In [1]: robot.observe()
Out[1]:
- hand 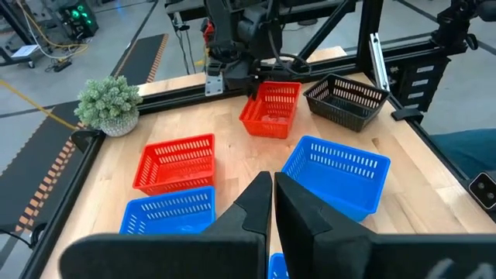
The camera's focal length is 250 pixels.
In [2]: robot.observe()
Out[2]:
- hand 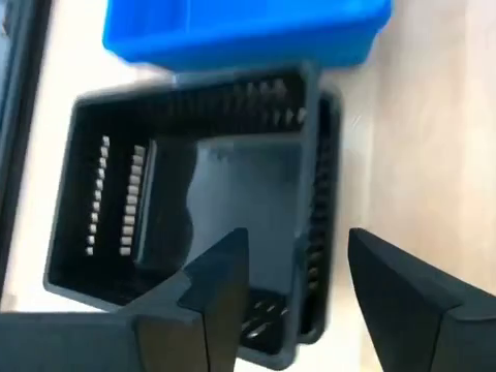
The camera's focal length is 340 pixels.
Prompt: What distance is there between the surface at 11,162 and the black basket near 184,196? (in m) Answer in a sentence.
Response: The distance separating the surface at 11,162 and the black basket near 184,196 is roughly 0.18 metres.

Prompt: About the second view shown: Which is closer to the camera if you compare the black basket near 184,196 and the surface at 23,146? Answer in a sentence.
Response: When the black basket near 184,196 and the surface at 23,146 are compared by distance to the camera, the closer is the black basket near 184,196.

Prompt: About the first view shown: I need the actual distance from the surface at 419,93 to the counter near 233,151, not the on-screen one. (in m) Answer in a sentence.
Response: Measured in 3D, the distance from the surface at 419,93 to the counter near 233,151 is 0.60 metres.

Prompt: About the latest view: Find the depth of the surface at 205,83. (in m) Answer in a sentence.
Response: The surface at 205,83 is at a depth of 0.16 metres.

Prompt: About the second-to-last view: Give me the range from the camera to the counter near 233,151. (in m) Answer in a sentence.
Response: The counter near 233,151 is at a depth of 0.55 metres.

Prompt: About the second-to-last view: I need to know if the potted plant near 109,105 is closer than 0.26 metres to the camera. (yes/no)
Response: No.

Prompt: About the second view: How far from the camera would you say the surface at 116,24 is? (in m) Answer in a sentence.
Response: Measured from the camera, the surface at 116,24 is 0.19 metres away.

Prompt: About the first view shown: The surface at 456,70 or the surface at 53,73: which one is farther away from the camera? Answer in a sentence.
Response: Of the two, the surface at 456,70 and the surface at 53,73, the farther is the surface at 53,73.

